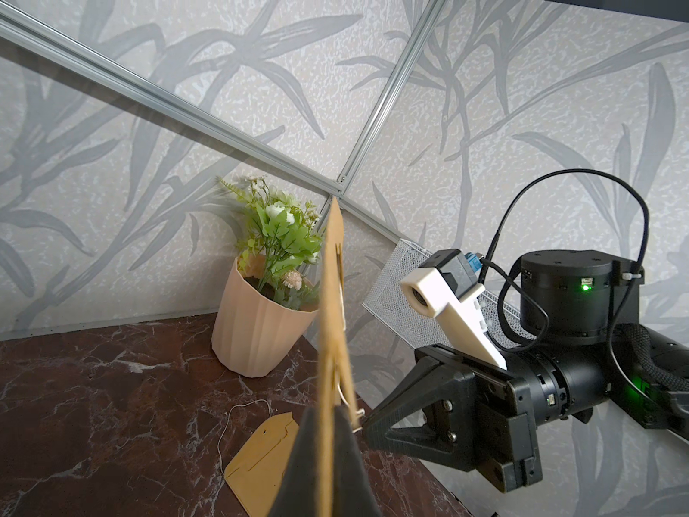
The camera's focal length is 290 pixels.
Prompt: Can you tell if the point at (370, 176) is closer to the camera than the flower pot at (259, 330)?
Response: No

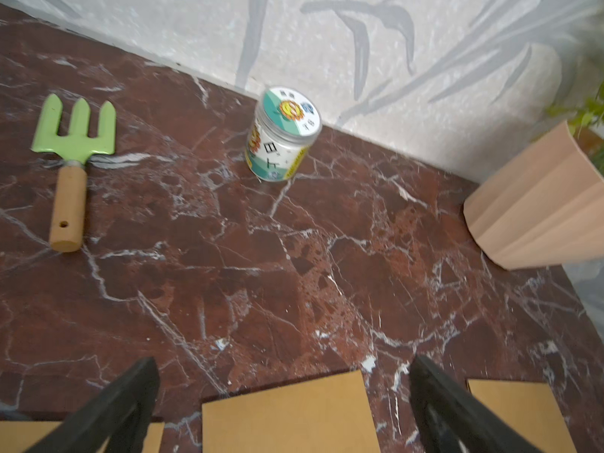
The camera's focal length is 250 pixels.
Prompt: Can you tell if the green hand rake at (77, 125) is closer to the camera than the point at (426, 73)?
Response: Yes

